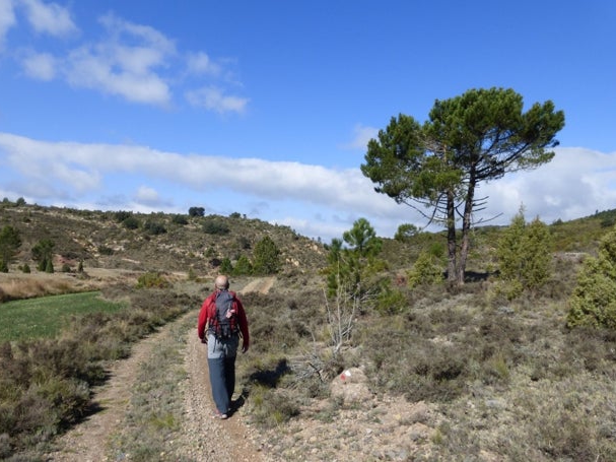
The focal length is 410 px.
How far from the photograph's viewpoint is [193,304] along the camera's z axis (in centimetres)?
2592

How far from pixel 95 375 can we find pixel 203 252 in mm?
71348

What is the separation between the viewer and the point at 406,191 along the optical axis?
24180 millimetres

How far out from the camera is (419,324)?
42.5 ft

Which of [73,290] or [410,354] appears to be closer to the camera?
[410,354]

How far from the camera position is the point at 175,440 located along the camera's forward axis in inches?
255

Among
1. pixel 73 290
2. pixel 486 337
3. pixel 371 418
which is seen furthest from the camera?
pixel 73 290

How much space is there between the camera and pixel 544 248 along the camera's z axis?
17.3 m

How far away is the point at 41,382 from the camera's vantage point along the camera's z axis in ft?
26.8

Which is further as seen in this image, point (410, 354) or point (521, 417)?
point (410, 354)

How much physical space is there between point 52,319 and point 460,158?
22.1 meters

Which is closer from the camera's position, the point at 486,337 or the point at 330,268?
the point at 486,337

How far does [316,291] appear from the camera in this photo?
2679 centimetres

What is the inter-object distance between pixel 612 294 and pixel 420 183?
1263cm

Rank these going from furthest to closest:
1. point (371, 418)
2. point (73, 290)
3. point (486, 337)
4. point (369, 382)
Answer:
1. point (73, 290)
2. point (486, 337)
3. point (369, 382)
4. point (371, 418)

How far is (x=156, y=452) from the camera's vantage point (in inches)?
237

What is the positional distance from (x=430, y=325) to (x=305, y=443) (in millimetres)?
7727

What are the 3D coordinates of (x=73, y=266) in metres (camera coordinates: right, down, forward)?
(-32.20, 4.90, 55.83)

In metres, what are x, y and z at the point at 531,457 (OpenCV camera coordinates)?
(2.64, 2.68, 4.80)

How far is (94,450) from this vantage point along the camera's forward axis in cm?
624

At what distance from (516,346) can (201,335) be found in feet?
23.9

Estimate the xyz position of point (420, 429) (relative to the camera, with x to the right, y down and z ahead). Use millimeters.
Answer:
(1732, 3043, 6235)

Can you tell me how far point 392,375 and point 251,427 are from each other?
3099 millimetres
